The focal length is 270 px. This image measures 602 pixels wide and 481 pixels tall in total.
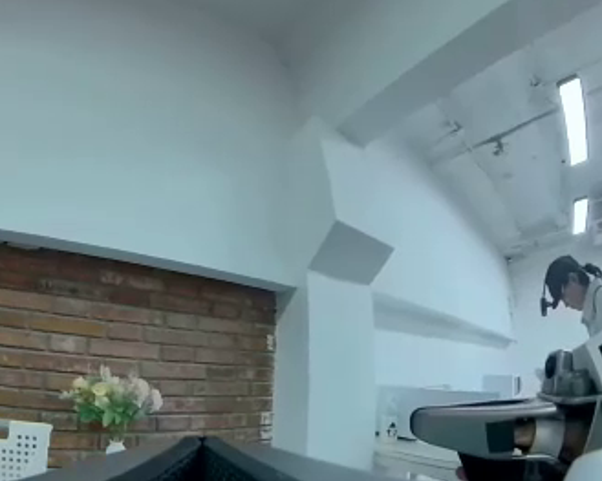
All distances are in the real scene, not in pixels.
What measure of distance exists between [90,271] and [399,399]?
1412mm

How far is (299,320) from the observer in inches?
40.53

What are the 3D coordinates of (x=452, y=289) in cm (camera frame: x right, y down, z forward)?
(128.1, 35.5, 234.1)

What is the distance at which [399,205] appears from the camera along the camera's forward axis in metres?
2.042

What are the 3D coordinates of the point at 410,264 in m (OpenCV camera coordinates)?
(0.704, 0.133, 1.850)

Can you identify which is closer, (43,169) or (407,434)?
(43,169)

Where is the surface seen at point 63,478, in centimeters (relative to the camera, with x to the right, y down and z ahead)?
(-5.9, 6.3, 3.6)

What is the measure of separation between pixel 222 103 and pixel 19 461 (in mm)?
1421

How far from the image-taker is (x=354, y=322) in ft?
3.822

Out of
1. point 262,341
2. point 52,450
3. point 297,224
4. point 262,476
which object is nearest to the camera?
point 262,476

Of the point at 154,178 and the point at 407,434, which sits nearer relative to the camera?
the point at 154,178

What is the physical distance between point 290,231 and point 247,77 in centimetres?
89.3

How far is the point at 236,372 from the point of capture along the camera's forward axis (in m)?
0.915

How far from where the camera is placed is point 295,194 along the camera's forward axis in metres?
1.219

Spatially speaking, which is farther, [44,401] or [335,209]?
[335,209]

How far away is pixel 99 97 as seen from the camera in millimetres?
791

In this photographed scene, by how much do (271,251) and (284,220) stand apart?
0.173 meters

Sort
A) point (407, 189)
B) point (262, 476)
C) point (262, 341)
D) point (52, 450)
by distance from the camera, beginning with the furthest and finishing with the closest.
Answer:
point (407, 189)
point (262, 341)
point (52, 450)
point (262, 476)

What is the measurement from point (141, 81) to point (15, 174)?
640 mm

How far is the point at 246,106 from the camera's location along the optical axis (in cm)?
129.8

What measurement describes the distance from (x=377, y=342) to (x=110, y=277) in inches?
58.31

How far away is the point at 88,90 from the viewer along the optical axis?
0.772 metres

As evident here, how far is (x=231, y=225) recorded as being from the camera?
3.165 ft
